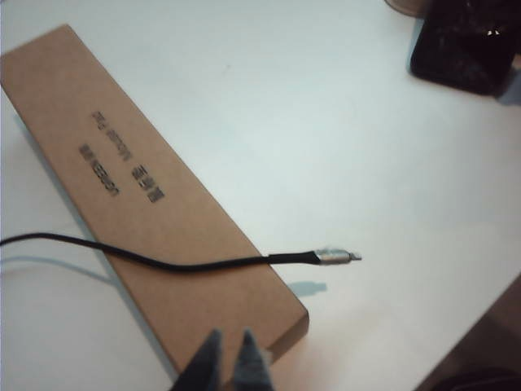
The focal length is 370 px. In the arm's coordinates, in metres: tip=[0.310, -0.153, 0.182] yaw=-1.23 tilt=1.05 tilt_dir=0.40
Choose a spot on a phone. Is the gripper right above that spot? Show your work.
Phone: pixel (467, 44)
Where the gripper would land: (273, 390)
Error right in the picture ≈ 0.171 m
Error up in the picture ≈ 0.272 m
Picture right, in the arm's axes = (cos(yaw), sin(yaw)) = (cos(-1.23), sin(-1.23)) = (0.334, -0.942)
Picture up, in the arm's axes = (-sin(yaw), cos(yaw)) = (0.942, 0.334)
Move = error right * picture right + error up * picture up = 0.171 * (0.334, -0.942) + 0.272 * (0.942, 0.334) = (0.313, -0.070) m
New position = tip + move = (0.310, -0.153) + (0.313, -0.070) = (0.623, -0.223) m
Distance to move = sqrt(0.313^2 + (-0.070)^2) = 0.321 m
Lined up (within 0.02 m)? 0.321 >= 0.02, so no
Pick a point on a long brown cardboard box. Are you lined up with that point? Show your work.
Long brown cardboard box: pixel (140, 199)
Where the gripper would land: (273, 390)
Error right in the picture ≈ -0.073 m
Error up in the picture ≈ 0.092 m
Picture right, in the arm's axes = (cos(yaw), sin(yaw)) = (cos(-1.23), sin(-1.23)) = (0.334, -0.942)
Picture up, in the arm's axes = (-sin(yaw), cos(yaw)) = (0.942, 0.334)
Move = error right * picture right + error up * picture up = -0.073 * (0.334, -0.942) + 0.092 * (0.942, 0.334) = (0.062, 0.099) m
New position = tip + move = (0.310, -0.153) + (0.062, 0.099) = (0.372, -0.054) m
Distance to move = sqrt(0.062^2 + 0.099^2) = 0.117 m
Lined up (within 0.02 m)? 0.117 >= 0.02, so no
